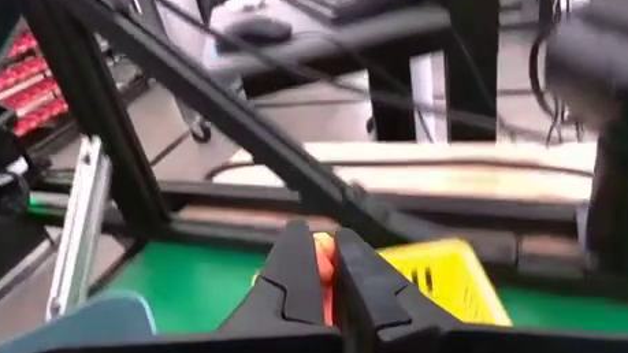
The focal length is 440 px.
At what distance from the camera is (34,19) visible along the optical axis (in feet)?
0.94

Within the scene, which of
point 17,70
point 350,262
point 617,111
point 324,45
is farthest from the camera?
point 17,70

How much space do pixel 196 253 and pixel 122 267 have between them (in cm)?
6.5

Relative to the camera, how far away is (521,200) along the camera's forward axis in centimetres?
31.2

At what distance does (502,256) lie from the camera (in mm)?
271

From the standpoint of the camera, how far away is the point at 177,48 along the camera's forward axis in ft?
0.92

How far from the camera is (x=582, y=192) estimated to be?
0.32 meters

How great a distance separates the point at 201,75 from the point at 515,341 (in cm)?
27.1

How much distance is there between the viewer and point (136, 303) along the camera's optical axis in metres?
0.23

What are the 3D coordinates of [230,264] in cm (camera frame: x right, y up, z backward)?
(-6.6, -6.8, -34.0)

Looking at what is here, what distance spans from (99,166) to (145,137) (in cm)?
240.3

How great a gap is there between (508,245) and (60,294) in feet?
1.02

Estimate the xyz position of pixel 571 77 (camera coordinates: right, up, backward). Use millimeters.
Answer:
(123, 48, -221)

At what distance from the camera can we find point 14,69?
8.068 feet

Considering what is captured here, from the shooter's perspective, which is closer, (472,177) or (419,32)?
(472,177)

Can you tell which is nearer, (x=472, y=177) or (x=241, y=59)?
(x=472, y=177)

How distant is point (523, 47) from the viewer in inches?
99.85

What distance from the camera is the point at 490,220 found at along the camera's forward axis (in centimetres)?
30.8

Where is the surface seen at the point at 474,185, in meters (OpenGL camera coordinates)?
(0.124, -0.007, -0.356)

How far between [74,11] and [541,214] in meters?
0.33

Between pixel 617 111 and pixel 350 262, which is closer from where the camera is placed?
pixel 350 262

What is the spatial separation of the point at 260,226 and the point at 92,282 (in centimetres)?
14.7

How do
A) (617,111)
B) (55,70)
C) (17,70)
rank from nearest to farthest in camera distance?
(617,111) < (55,70) < (17,70)
